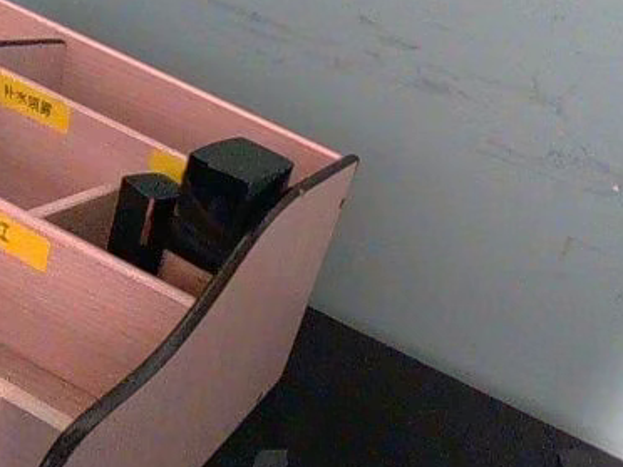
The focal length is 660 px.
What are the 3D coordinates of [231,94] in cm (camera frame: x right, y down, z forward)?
(-5.0, -8.9, 44.0)

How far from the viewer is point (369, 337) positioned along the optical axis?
0.439 metres

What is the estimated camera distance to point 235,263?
0.233 meters

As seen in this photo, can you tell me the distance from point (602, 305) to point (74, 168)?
30.3 cm

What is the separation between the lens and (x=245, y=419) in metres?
0.341

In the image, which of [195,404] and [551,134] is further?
[551,134]

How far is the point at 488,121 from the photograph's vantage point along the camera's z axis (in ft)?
1.247

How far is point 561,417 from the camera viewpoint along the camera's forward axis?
0.421m

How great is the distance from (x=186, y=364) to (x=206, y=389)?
1.48 inches

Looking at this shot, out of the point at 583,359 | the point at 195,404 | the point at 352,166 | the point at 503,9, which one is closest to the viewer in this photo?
the point at 195,404

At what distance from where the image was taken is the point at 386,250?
432mm

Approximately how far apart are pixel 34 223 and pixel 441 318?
0.268m

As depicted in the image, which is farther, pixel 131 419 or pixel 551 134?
pixel 551 134

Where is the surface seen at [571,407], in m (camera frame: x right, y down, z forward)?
(0.172, 0.116, 0.416)

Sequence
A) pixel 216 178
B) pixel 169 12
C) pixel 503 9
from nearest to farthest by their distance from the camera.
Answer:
pixel 216 178 < pixel 503 9 < pixel 169 12

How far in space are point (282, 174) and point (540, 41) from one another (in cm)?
19.0

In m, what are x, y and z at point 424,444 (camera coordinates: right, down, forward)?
(0.063, 0.118, 0.359)

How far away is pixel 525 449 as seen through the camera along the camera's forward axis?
0.378 meters

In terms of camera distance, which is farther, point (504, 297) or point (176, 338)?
point (504, 297)

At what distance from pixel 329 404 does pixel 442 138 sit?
0.559ft

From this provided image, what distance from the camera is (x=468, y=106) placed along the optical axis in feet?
1.255

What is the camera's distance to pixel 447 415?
388mm

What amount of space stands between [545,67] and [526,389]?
20.8 centimetres
